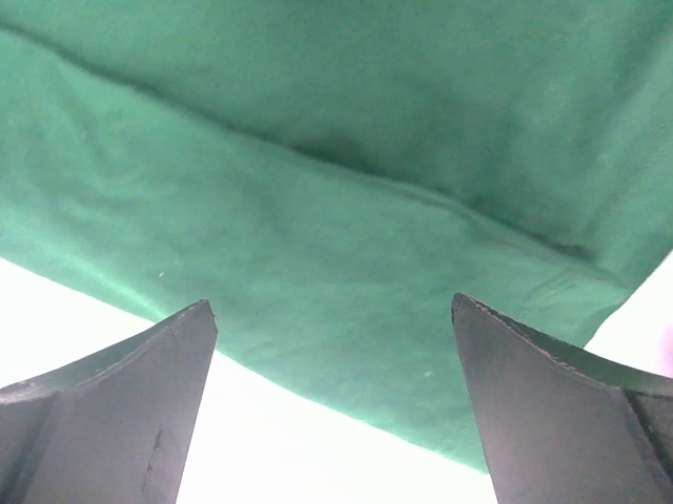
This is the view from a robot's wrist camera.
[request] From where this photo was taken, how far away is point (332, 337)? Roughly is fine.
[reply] 0.21 m
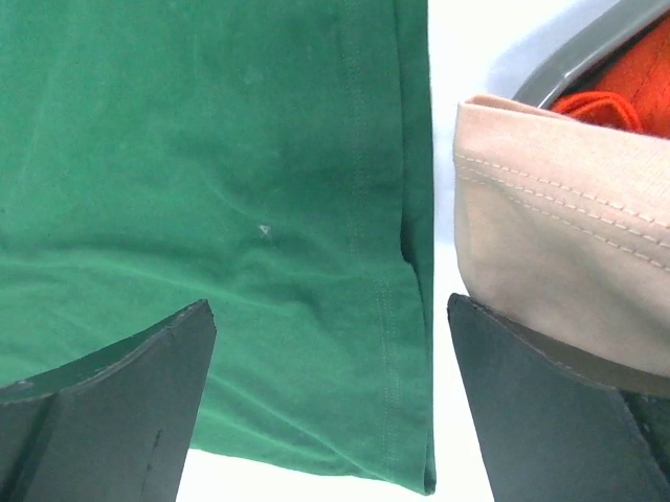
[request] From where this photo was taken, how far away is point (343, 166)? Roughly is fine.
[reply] 0.19 m
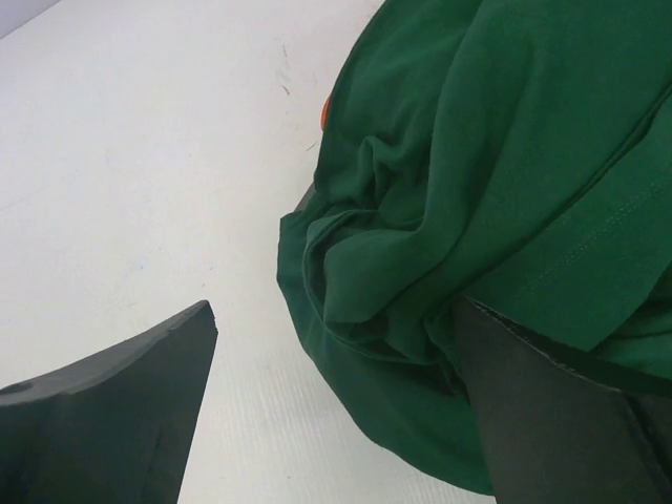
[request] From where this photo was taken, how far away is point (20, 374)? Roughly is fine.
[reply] 0.44 m
